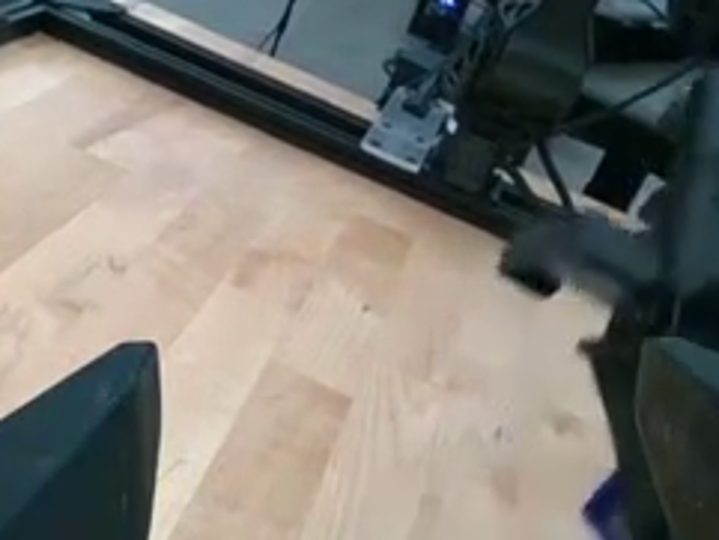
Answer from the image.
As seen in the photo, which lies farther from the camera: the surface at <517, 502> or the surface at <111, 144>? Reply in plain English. From the camera's viewpoint, the farther of the surface at <517, 502> and the surface at <111, 144> is the surface at <111, 144>.
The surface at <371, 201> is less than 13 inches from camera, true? No
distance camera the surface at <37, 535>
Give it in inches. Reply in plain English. Relative to the camera, the surface at <37, 535> sits at a depth of 2.8 inches.
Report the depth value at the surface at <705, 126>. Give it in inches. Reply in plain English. The surface at <705, 126> lies at roughly 15.6 inches from the camera.
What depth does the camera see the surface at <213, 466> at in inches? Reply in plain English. From the lens, the surface at <213, 466> is about 16.6 inches away.
